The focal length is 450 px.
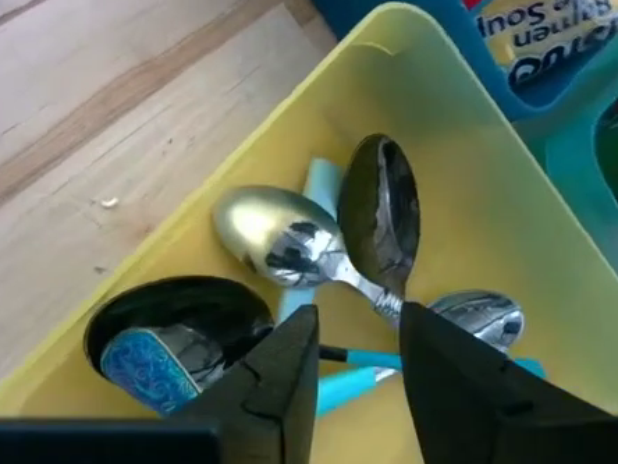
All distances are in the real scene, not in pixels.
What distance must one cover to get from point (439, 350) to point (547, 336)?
0.640 ft

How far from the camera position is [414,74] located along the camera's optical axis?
16.5 cm

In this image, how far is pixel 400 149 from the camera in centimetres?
18.6

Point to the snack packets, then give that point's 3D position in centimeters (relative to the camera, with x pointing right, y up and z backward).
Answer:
(567,28), at (10.0, 7.8, -17.2)

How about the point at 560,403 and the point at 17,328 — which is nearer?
the point at 560,403

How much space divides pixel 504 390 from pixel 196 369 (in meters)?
0.092

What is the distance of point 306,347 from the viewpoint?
81 mm

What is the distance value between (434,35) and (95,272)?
0.138 m

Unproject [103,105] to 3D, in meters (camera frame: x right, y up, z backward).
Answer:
(-0.072, 0.044, -0.159)

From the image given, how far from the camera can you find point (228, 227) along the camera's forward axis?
0.162 meters

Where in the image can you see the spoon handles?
(391, 311)

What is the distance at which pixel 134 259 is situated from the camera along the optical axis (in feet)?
0.511

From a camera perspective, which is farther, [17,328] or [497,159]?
[497,159]

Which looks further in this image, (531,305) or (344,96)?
(531,305)

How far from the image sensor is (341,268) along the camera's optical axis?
0.562 feet

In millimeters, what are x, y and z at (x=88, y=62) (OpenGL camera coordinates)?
(-77, 59, -158)

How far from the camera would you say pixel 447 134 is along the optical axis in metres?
0.180

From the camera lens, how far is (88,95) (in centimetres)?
15.7

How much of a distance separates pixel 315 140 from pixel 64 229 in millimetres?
101
